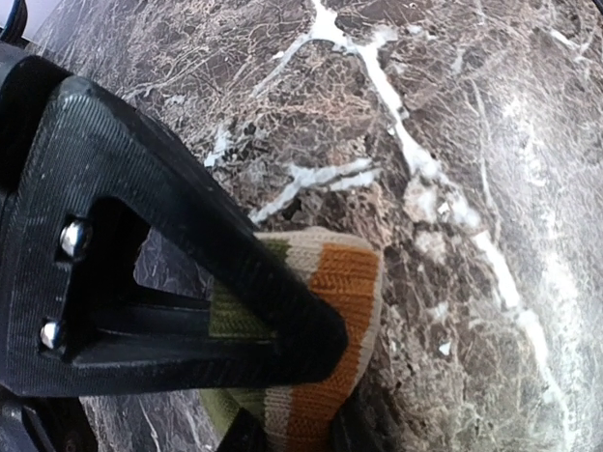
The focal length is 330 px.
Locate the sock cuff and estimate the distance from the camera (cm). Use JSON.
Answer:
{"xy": [342, 303], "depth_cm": 8.0}

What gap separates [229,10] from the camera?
0.150m

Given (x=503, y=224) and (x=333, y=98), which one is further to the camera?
(x=333, y=98)

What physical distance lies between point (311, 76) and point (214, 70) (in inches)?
2.19

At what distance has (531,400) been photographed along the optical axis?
0.073 m

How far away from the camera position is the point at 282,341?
0.067 meters

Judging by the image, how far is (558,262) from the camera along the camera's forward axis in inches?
3.01

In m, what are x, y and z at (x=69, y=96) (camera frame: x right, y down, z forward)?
(-0.036, -0.020, 0.039)

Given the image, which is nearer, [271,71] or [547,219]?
[547,219]

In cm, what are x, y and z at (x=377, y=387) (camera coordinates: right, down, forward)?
(2.4, 5.1, 9.5)

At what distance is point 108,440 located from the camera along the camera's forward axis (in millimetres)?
150

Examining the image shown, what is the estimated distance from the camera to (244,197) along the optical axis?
0.414 ft

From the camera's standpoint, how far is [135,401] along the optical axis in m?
0.141

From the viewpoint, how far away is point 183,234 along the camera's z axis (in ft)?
0.174

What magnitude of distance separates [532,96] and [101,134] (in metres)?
0.117

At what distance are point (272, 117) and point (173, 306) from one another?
80mm

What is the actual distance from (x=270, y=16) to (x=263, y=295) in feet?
0.442

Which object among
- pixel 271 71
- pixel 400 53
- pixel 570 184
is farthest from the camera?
pixel 271 71
